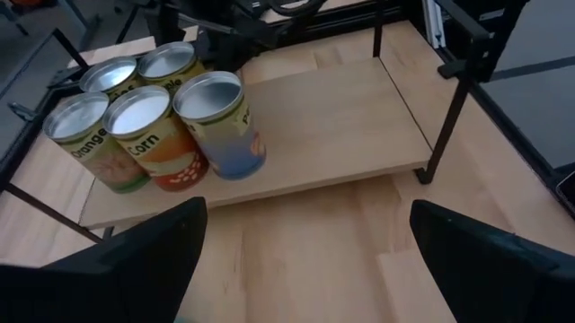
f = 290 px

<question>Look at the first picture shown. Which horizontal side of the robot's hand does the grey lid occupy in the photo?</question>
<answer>left</answer>
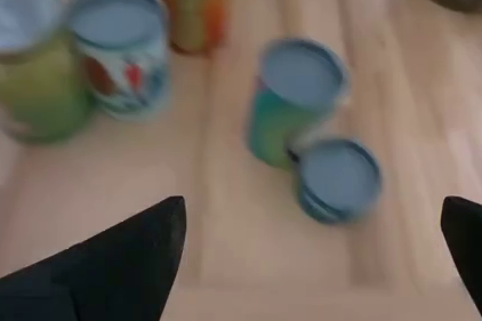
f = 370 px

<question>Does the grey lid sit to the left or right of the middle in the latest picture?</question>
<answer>right</answer>
